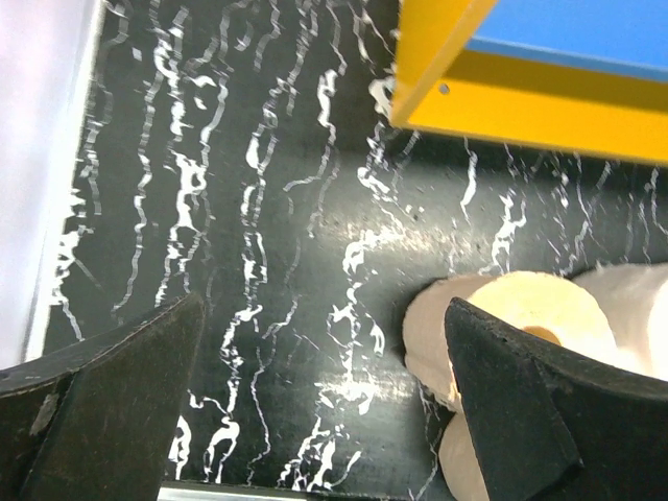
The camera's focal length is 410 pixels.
(1) Tell me: right or left, which direction moves the gripper away from the bare white roll @ (x=629, y=292)?
Solution: left
(2) What's the sideways direction that gets the gripper in line with the fat tan roll @ (x=546, y=305)?
Solution: right
(3) fingertips past the fat tan roll @ (x=546, y=305) after moving the gripper 0.04 meters forward?
Solution: no
